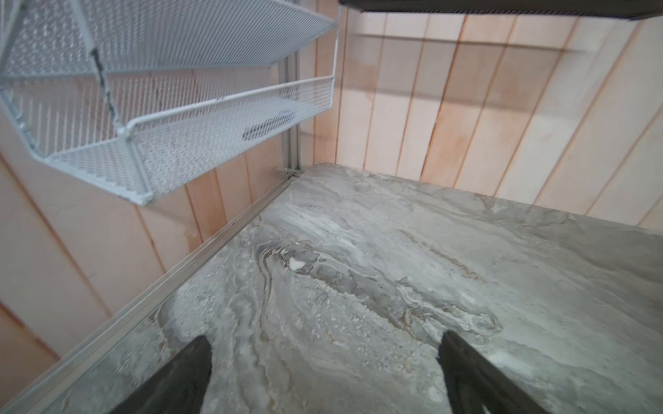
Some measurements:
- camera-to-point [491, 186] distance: 17.2 in.
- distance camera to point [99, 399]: 6.8 in.
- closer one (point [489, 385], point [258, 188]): Point [489, 385].
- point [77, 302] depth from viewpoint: 8.4 in.
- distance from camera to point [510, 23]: 13.1 in.
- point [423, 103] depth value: 16.4 in.
